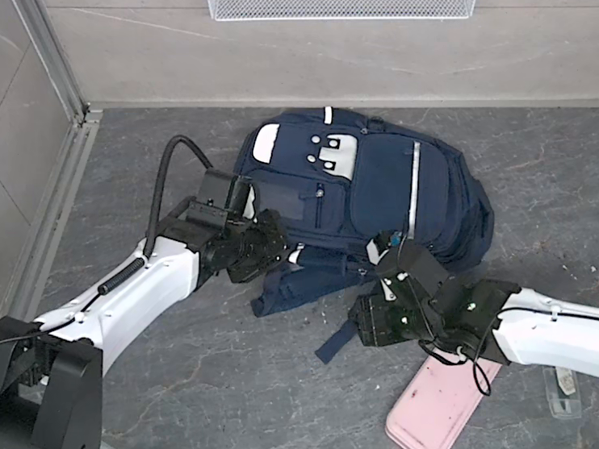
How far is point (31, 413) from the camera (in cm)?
46.2
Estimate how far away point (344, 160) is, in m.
1.052
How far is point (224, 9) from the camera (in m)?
0.976
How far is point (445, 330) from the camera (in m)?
0.649
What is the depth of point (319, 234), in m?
0.913
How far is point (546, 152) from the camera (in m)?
1.162
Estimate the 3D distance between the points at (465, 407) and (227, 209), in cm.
44.0
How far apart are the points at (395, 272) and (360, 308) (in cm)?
13.5
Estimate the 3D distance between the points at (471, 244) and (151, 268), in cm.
53.8
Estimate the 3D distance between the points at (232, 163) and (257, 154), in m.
0.047
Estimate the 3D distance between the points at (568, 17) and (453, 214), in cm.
45.0
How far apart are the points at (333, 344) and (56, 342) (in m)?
0.514
